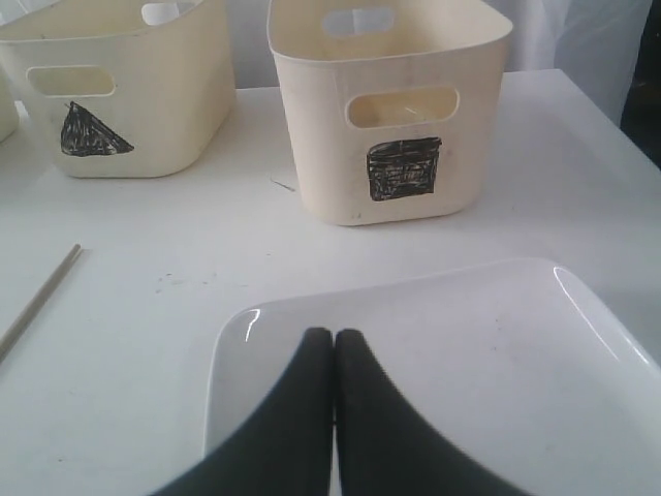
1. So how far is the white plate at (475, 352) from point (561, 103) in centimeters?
41.8
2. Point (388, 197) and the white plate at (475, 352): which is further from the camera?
point (388, 197)
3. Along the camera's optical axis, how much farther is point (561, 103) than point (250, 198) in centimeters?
11.8
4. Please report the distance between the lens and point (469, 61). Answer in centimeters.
31.8
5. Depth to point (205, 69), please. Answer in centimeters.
55.6
